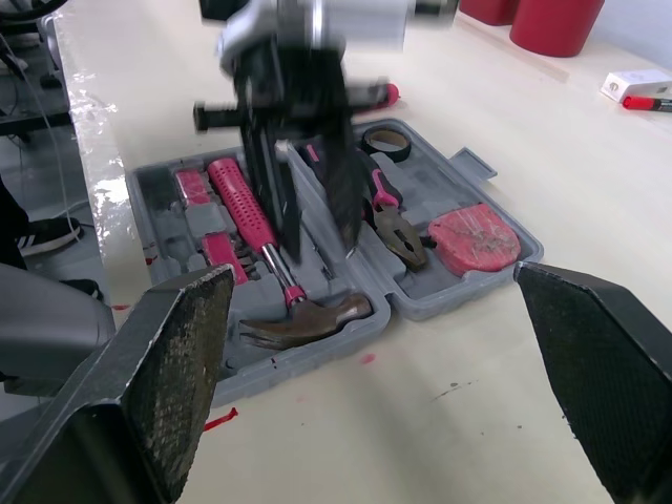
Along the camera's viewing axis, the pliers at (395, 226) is 0.29 m out.
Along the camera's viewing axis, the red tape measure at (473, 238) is 0.28 m out.
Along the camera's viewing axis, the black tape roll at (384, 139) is 0.37 m out.
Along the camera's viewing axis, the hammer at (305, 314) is 0.23 m out.
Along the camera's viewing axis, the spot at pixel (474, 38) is 0.62 m out.
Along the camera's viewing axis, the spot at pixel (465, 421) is 0.21 m out.
